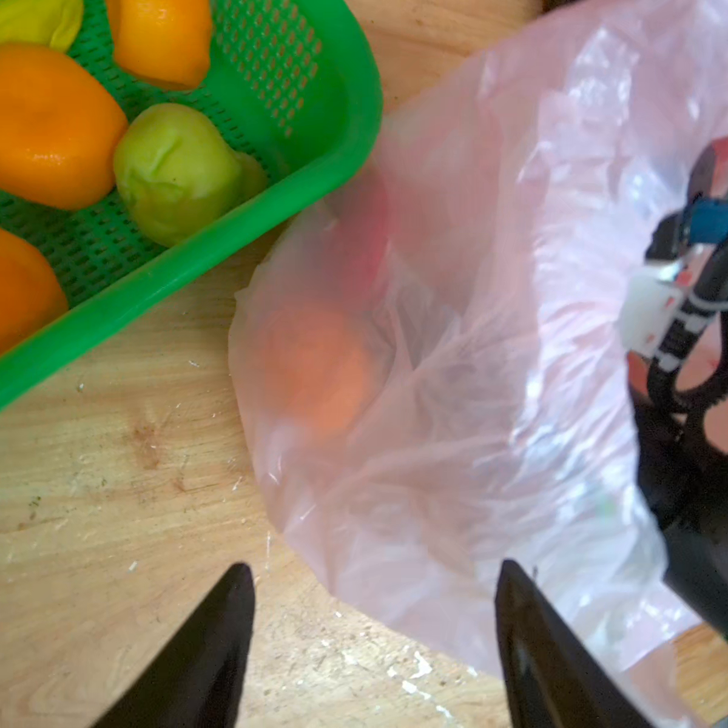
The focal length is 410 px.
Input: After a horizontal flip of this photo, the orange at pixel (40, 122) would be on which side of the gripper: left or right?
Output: Right.
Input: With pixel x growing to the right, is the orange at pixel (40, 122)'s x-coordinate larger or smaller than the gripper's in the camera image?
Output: Smaller.
